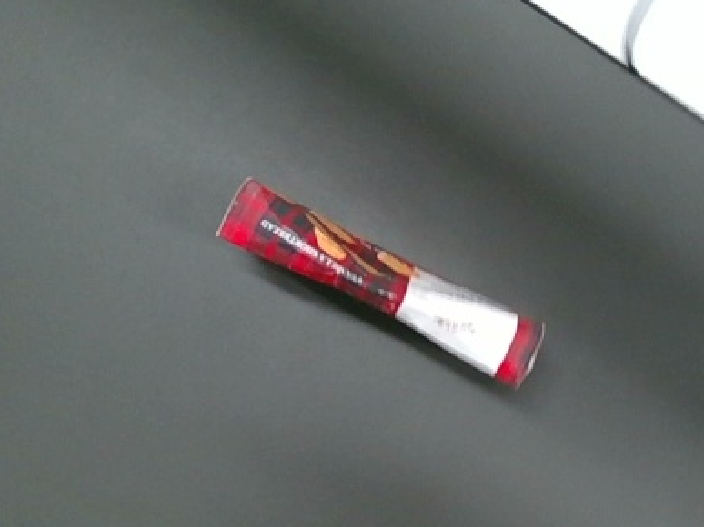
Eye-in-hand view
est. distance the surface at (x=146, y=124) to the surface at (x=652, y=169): 38.9 cm.
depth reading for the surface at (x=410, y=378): 53.8 cm.
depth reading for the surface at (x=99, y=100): 56.0 cm.
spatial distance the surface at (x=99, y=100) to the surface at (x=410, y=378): 31.3 cm.
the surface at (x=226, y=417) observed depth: 54.2 cm.
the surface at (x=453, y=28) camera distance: 55.2 cm.
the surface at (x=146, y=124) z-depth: 55.7 cm.
